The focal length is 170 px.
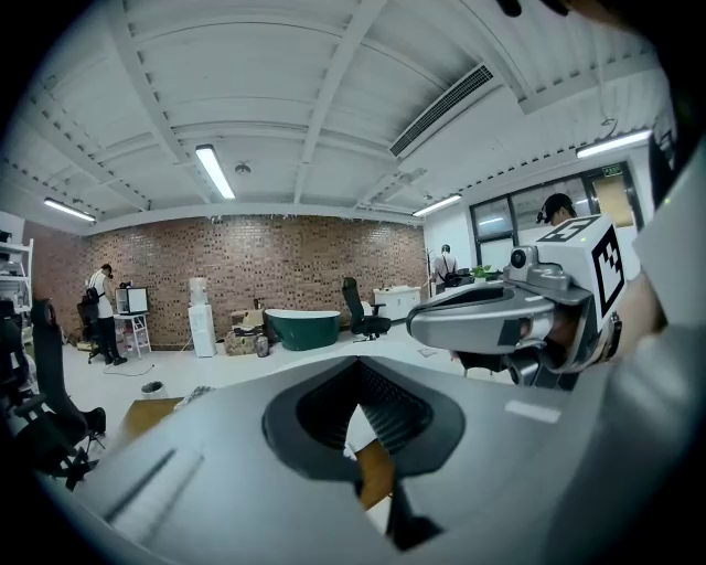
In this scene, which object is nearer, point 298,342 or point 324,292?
point 298,342

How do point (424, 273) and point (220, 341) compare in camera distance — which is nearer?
point (220, 341)

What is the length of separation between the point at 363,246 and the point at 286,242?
1.815 m

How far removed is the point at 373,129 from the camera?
1.959 meters

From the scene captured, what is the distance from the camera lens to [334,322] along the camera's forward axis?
270.2 centimetres

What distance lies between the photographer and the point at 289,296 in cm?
308.5

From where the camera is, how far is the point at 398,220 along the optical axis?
450.3 centimetres

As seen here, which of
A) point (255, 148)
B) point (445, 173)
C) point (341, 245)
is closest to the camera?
point (255, 148)

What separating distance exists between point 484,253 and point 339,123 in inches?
174.85

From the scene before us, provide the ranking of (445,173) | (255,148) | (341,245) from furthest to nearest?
(341,245) → (445,173) → (255,148)

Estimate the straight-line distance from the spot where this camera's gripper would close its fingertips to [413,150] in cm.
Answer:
308.4

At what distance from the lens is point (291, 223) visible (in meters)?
3.393

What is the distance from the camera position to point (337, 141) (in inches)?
80.50

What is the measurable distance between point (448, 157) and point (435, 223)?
2672mm

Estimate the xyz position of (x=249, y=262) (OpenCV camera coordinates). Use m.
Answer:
(-2.076, -0.298, 2.867)

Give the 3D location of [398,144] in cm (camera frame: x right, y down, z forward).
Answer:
(62.5, -209.8, 218.3)

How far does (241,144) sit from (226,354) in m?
3.294

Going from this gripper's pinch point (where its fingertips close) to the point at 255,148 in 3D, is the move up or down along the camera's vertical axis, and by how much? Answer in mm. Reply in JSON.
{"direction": "up", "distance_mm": 1987}

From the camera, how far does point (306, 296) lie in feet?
10.605

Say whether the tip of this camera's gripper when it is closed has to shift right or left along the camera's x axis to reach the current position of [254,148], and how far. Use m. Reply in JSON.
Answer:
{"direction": "left", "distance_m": 1.565}

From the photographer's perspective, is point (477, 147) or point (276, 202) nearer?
point (477, 147)

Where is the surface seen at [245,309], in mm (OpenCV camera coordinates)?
(-2050, 577, 2674)

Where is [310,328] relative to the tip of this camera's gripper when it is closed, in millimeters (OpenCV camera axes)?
(-742, 718, 2334)

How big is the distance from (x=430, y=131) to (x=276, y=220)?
10.580 ft

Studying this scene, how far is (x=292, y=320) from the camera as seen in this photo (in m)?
2.395

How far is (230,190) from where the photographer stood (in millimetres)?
2315

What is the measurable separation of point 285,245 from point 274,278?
72.2 cm
